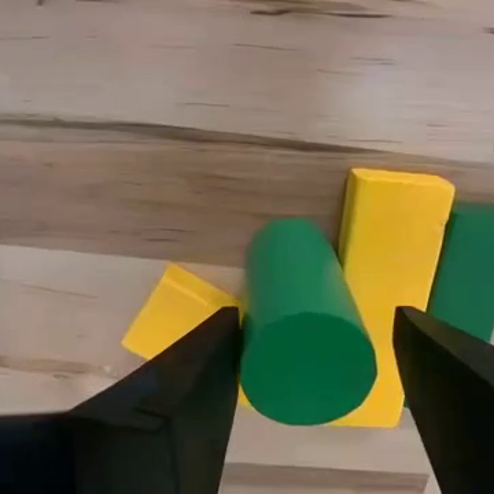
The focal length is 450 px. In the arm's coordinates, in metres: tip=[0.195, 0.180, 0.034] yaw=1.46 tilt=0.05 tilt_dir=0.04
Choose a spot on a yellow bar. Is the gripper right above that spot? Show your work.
Yellow bar: pixel (395, 233)
Going straight down, the gripper lands at: (326, 323)
Error right in the picture ~ 0.023 m
Error up in the picture ~ 0.013 m
Picture right, in the arm's axes = (cos(yaw), sin(yaw)) = (cos(1.46), sin(1.46)) = (0.111, 0.994)
Picture up, in the arm's axes = (-sin(yaw), cos(yaw)) = (-0.994, 0.111)
Move = error right * picture right + error up * picture up = 0.023 * (0.111, 0.994) + 0.013 * (-0.994, 0.111) = (-0.010, 0.024) m
Target = tip + move = (0.195, 0.180) + (-0.010, 0.024) = (0.185, 0.204) m
Length of the move = sqrt((-0.010)**2 + 0.024**2) = 0.026 m
Lined up (within 0.02 m)? 0.026 >= 0.02, so no
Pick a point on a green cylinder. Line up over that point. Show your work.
Green cylinder: pixel (299, 328)
Going straight down, the gripper lands at: (326, 323)
Error right in the picture ~ -0.007 m
Error up in the picture ~ 0.010 m
Picture right, in the arm's axes = (cos(yaw), sin(yaw)) = (cos(1.46), sin(1.46)) = (0.111, 0.994)
Picture up, in the arm's axes = (-sin(yaw), cos(yaw)) = (-0.994, 0.111)
Move = error right * picture right + error up * picture up = -0.007 * (0.111, 0.994) + 0.010 * (-0.994, 0.111) = (-0.011, -0.006) m
Target = tip + move = (0.195, 0.180) + (-0.011, -0.006) = (0.184, 0.174) m
Length of the move = sqrt((-0.011)**2 + (-0.006)**2) = 0.013 m
Already lined up (within 0.02 m)? 0.013 < 0.02, so yes
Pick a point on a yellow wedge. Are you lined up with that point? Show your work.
Yellow wedge: pixel (170, 309)
Going straight down, the gripper lands at: (326, 323)
Error right in the picture ~ -0.046 m
Error up in the picture ~ -0.013 m (measured in the arm's xy plane; from this camera angle, the point appears above the landing spot)
Picture right, in the arm's axes = (cos(yaw), sin(yaw)) = (cos(1.46), sin(1.46)) = (0.111, 0.994)
Picture up, in the arm's axes = (-sin(yaw), cos(yaw)) = (-0.994, 0.111)
Move = error right * picture right + error up * picture up = -0.046 * (0.111, 0.994) + (-0.013) * (-0.994, 0.111) = (0.008, -0.047) m
Target = tip + move = (0.195, 0.180) + (0.008, -0.047) = (0.203, 0.133) m
Length of the move = sqrt(0.008**2 + (-0.047)**2) = 0.048 m
Lined up (within 0.02 m)? 0.048 >= 0.02, so no
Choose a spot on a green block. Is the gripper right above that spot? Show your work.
Green block: pixel (476, 268)
Going straight down, the gripper lands at: (326, 323)
Error right in the picture ~ 0.049 m
Error up in the picture ~ 0.000 m
Picture right, in the arm's axes = (cos(yaw), sin(yaw)) = (cos(1.46), sin(1.46)) = (0.111, 0.994)
Picture up, in the arm's axes = (-sin(yaw), cos(yaw)) = (-0.994, 0.111)
Move = error right * picture right + error up * picture up = 0.049 * (0.111, 0.994) + 0.000 * (-0.994, 0.111) = (0.005, 0.049) m
Target = tip + move = (0.195, 0.180) + (0.005, 0.049) = (0.200, 0.229) m
Length of the move = sqrt(0.005**2 + 0.049**2) = 0.049 m
Lined up (within 0.02 m)? 0.049 >= 0.02, so no
